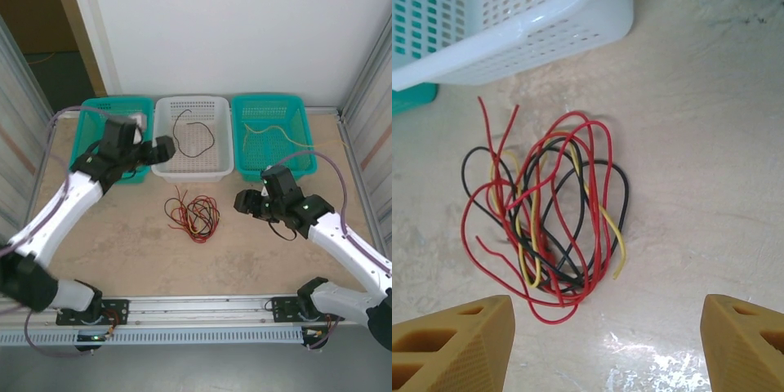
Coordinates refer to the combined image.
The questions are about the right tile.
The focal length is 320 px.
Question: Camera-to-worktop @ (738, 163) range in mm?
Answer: The distance from the camera to the worktop @ (738, 163) is 215mm.

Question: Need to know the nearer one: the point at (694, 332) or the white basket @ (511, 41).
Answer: The point at (694, 332) and the white basket @ (511, 41) differ in depth, and the closer of them is the white basket @ (511, 41).

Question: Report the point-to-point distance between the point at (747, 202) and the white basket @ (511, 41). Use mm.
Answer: The actual distance between the point at (747, 202) and the white basket @ (511, 41) is close to 183mm.

